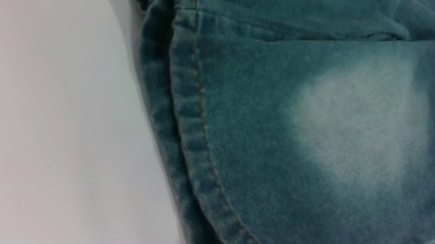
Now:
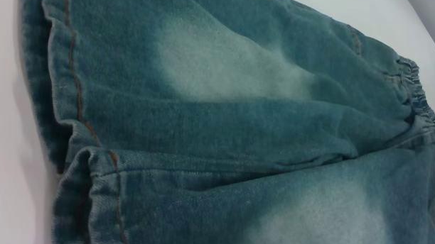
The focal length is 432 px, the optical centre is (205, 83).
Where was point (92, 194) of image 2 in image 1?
[174, 24]
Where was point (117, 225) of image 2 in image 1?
[192, 55]
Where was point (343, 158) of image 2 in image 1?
[397, 39]
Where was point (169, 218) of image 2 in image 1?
[237, 59]
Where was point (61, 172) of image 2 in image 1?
[145, 8]
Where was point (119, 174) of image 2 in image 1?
[198, 12]
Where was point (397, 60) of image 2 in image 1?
out of view
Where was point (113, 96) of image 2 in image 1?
out of view
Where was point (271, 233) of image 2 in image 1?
[324, 91]
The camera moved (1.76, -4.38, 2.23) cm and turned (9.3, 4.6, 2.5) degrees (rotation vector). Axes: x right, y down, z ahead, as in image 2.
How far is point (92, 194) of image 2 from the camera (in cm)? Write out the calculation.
Match in image 1: (174, 24)
Lens distortion: small
With the camera's turn undone = (174, 24) rotated by (-9.3, -4.6, -2.5) degrees = (138, 96)
Parallax in y = 96 - 194 = -98 px
Pixels from centre = 96 - 83 = 13 px
Depth = (focal length * move down - pixels from centre * move ahead) / parallax = (432 * (-4.38) - 13 * 2.23) / (-98) = (-1892.16 - 28.99) / (-98) = -1921.15 / (-98) = 19.6 cm
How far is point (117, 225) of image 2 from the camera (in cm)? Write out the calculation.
Match in image 1: (192, 55)
Lens distortion: small
With the camera's turn undone = (192, 55) rotated by (-9.3, -4.6, -2.5) degrees = (157, 127)
Parallax in y = 127 - 225 = -98 px
Pixels from centre = 127 - 83 = 44 px
Depth = (focal length * move down - pixels from centre * move ahead) / parallax = (432 * (-4.38) - 44 * 2.23) / (-98) = (-1892.16 - 98.12) / (-98) = -1990.28 / (-98) = 20.3 cm
